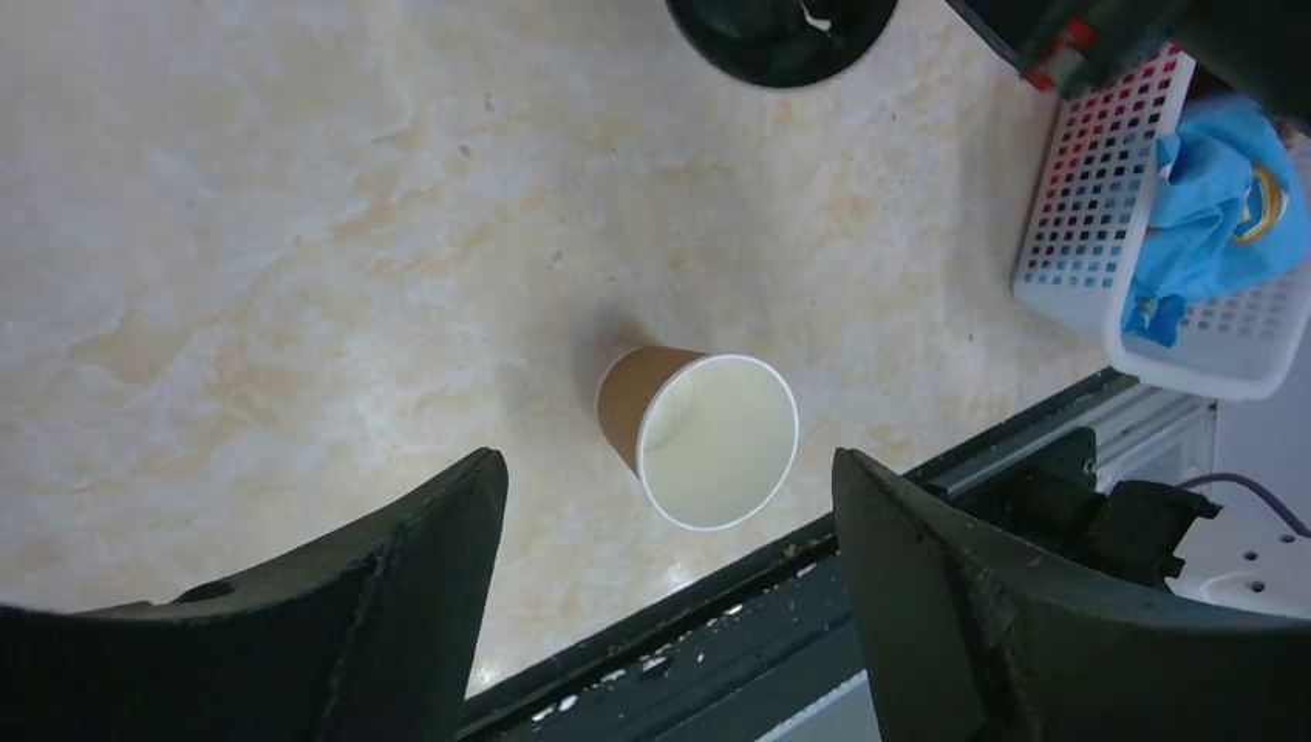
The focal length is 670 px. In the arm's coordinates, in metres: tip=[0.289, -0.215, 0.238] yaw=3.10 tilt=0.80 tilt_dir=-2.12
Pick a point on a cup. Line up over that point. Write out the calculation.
Cup: at (694, 408)
Where the gripper would land: (470, 334)
Gap right in the picture ≈ 0.129 m
Gap up in the picture ≈ -0.052 m
Picture right, in the arm's axes = (cos(yaw), sin(yaw)) = (cos(3.10), sin(3.10)) = (-0.999, 0.042)
Picture up, in the arm's axes = (-sin(yaw), cos(yaw)) = (-0.042, -0.999)
Move = gap right × picture right + gap up × picture up = 0.129 × (-0.999, 0.042) + (-0.052) × (-0.042, -0.999) = (-0.127, 0.057) m
New position = tip + move = (0.289, -0.215) + (-0.127, 0.057) = (0.162, -0.158) m
Distance to move = √((-0.127)² + 0.057²) = 0.139 m
Already lined up (within 0.02 m)? 0.139 ≥ 0.02, so no
